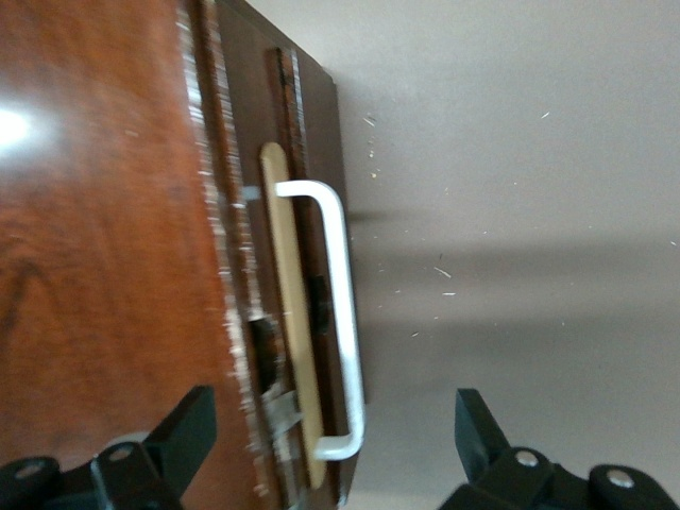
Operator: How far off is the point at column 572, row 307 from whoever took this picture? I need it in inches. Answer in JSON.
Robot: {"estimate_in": 13.7}
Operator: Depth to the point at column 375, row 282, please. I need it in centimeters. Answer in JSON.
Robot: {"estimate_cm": 37.8}
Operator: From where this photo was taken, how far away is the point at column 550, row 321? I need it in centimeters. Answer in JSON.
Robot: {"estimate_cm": 35.4}
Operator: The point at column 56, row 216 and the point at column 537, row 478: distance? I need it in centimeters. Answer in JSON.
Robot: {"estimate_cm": 21.0}
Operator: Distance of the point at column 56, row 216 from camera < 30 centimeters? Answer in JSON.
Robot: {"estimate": true}
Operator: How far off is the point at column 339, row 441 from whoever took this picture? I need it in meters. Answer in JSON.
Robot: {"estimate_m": 0.249}
